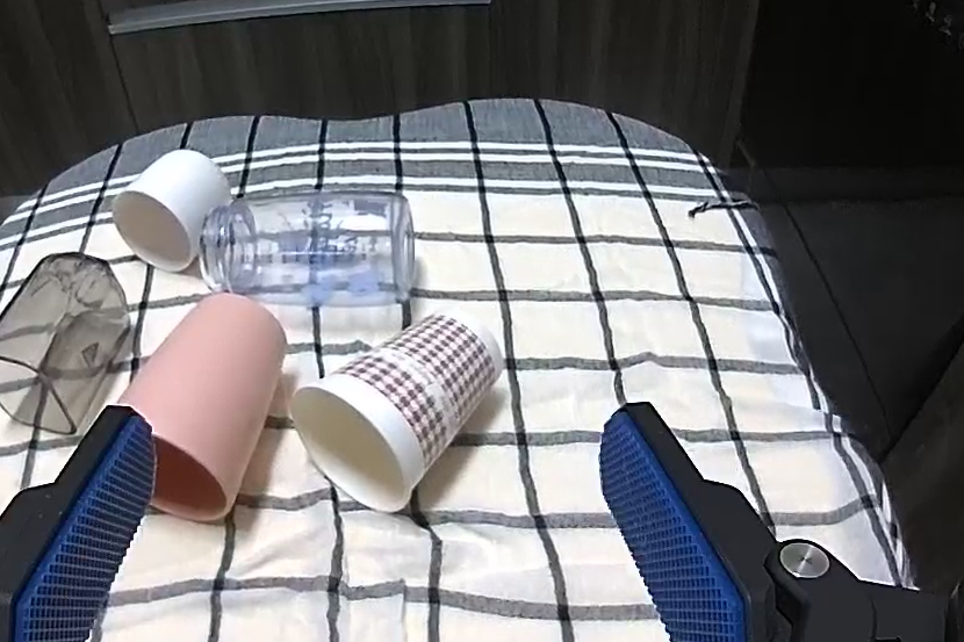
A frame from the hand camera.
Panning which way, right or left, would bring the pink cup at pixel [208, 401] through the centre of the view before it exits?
Left

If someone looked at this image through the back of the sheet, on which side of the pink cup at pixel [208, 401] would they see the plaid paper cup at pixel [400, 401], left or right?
Left

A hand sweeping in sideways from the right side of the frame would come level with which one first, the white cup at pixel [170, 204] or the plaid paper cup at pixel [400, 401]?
The plaid paper cup

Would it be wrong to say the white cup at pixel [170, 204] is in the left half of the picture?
No

